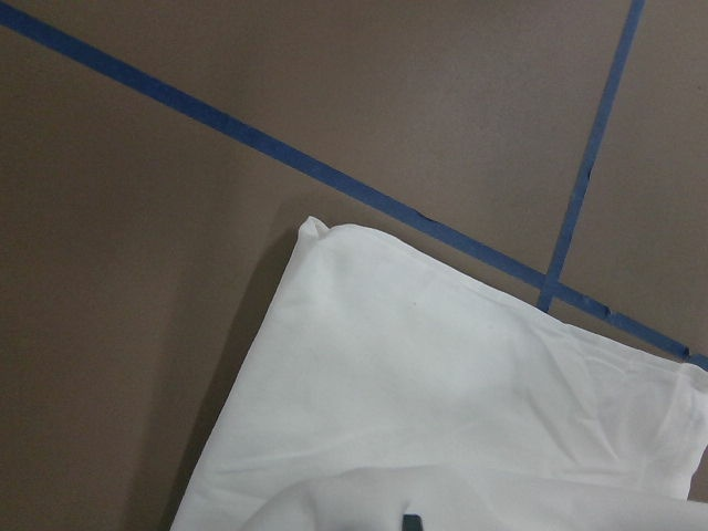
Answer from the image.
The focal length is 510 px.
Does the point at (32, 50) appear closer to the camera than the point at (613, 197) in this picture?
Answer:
Yes
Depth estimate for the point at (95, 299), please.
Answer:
24.4 cm
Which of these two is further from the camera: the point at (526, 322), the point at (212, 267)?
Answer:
The point at (526, 322)
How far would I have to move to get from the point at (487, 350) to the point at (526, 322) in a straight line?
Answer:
3.3 cm
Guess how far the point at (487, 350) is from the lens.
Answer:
31.0 cm
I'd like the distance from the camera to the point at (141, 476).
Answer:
24.8 cm
